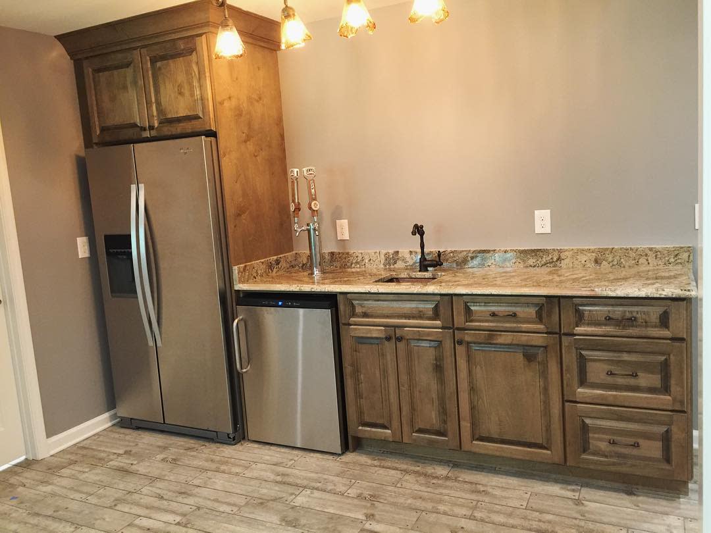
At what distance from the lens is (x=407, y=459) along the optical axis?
2.94 meters

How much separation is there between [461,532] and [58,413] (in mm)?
2379

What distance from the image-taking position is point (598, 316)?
7.86 ft

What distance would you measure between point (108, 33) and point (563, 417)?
300 centimetres

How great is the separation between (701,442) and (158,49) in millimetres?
3129

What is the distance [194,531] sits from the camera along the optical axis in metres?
2.44

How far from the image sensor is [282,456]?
309cm

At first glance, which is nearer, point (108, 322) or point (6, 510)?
point (6, 510)

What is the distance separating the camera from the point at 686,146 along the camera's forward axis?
2.70m

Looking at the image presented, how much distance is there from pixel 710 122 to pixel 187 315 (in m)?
2.99

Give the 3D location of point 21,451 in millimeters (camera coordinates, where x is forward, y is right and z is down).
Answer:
(3275, -1851, 1027)

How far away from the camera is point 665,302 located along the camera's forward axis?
2268 mm

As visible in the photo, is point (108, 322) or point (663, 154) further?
point (108, 322)

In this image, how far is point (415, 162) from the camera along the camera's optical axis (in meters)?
3.29

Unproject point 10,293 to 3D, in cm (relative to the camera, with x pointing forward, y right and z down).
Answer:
(314, -183, 14)

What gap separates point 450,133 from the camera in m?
3.18

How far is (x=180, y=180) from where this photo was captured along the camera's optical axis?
10.2ft

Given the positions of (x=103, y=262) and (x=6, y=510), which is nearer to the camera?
(x=6, y=510)

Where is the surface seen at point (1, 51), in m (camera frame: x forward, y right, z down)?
(3.09, -1.85, -1.12)

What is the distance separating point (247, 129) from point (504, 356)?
185 centimetres

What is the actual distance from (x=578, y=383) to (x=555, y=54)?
1584mm
